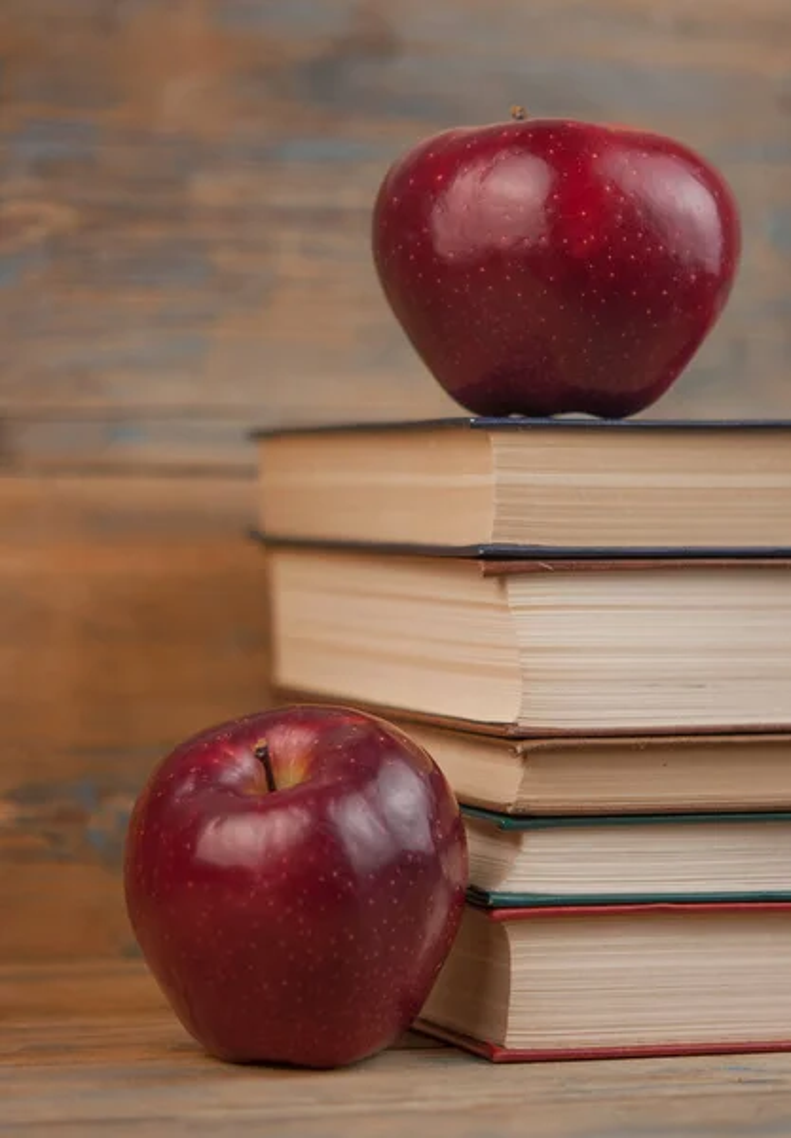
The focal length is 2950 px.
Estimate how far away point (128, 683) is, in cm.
76.6
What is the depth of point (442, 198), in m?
0.67
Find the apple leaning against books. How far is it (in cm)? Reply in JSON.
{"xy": [296, 884], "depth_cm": 62.7}
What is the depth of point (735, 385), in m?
0.80
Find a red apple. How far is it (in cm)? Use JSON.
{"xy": [554, 264], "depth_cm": 66.3}
